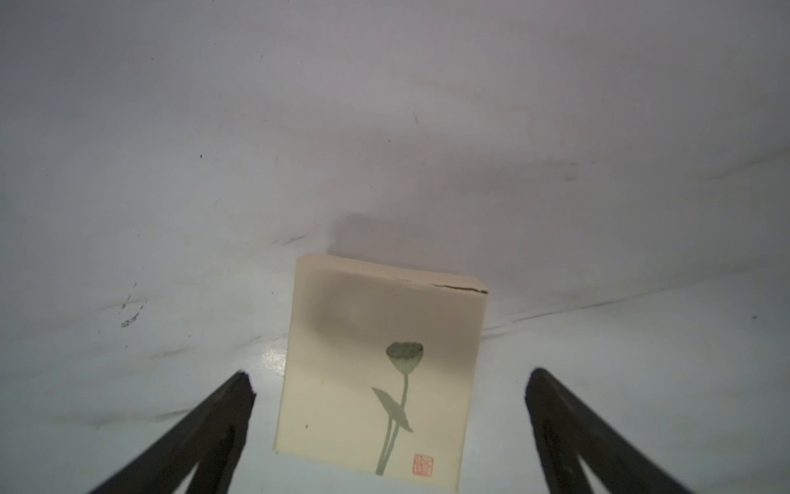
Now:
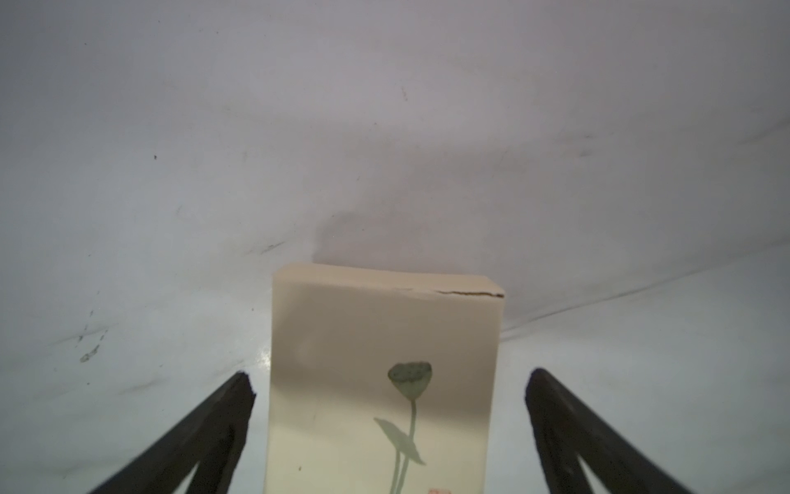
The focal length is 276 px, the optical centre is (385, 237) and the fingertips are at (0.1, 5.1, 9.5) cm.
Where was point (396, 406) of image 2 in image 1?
[391, 378]
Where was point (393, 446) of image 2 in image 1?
[387, 414]
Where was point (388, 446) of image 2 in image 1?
[382, 413]
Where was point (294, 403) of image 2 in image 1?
[305, 370]
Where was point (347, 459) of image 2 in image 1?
[348, 418]
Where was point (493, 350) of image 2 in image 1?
[475, 338]
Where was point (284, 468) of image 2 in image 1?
[296, 421]
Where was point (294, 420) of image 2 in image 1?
[305, 384]
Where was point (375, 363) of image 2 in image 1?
[376, 340]
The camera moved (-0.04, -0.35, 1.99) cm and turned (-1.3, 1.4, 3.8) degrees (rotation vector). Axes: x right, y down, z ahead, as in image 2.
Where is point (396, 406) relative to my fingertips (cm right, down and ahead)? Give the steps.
In image 1: (391, 378)
Lens distortion: small
Corrected for the turn = (391, 378) rotated by (1.3, -1.4, -3.8) degrees = (393, 370)
Shift in y = 370 − 406 = -36 px
Pixels from centre = 370 − 237 = 133 px
Depth = (focal length × move down − pixels from centre × move ahead) / shift = (276 × (-0.35) − 133 × 1.99) / (-36) = (-96.6 − 264.67) / (-36) = -361.27 / (-36) = 10.0 cm
Right of the camera ≈ 0.4 cm
Down from the camera ≈ 5.7 cm
From the fingertips = (right, down, depth) − fingertips = (0.4, 5.7, 10.0) − (0.1, 5.1, 9.5) = (0.3, 0.6, 0.5) cm
If I closed now, would that point be between the fingertips? yes
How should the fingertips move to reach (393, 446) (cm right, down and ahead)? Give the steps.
In image 1: (387, 414)
Lens distortion: small
Corrected for the turn = (387, 414) rotated by (1.3, -1.4, -3.8) degrees = (392, 405)
Shift in y = 405 − 446 = -41 px
Pixels from centre = 405 − 237 = 168 px
Depth = (focal length × move down − pixels from centre × move ahead) / shift = (276 × (-0.35) − 168 × 1.99) / (-41) = (-96.6 − 334.32) / (-41) = -430.92 / (-41) = 10.5 cm
Right of the camera ≈ 0.3 cm
Down from the camera ≈ 7.4 cm
From the fingertips = (right, down, depth) − fingertips = (0.3, 7.4, 10.5) − (0.1, 5.1, 9.5) = (0.2, 2.3, 1.0) cm
If I closed now, would that point be between the fingertips? no
